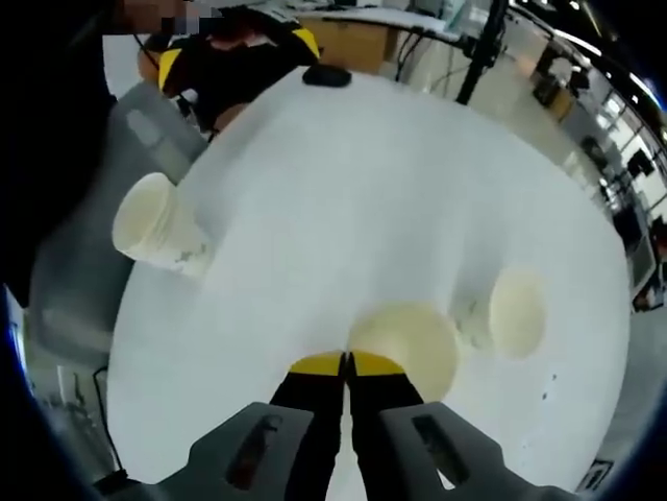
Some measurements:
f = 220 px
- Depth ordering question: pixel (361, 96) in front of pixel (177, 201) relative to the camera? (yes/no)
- no
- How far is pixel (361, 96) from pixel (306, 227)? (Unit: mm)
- 277 millimetres
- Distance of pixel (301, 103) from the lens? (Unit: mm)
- 305 millimetres
